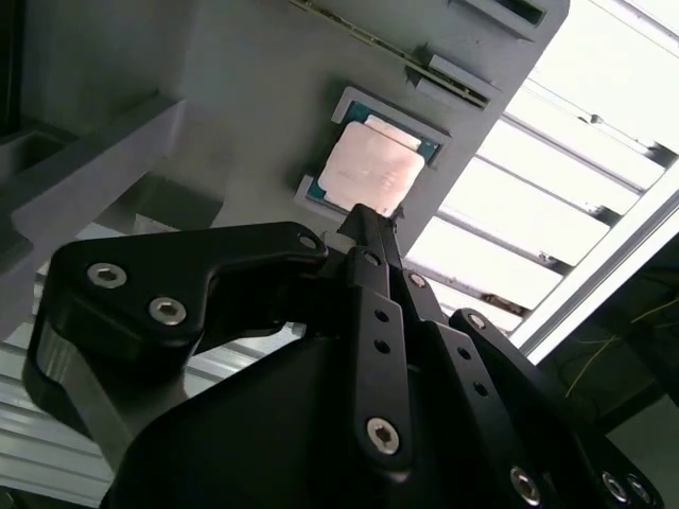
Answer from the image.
The segment joining the surface at <649, 100> and the surface at <222, 290> has a length of 22.9cm.
From the viewpoint of this photo, the cpu at <368, 170> is 20.6cm away.
From where the picture was taken, the surface at <577, 245> is about 25.0cm away.
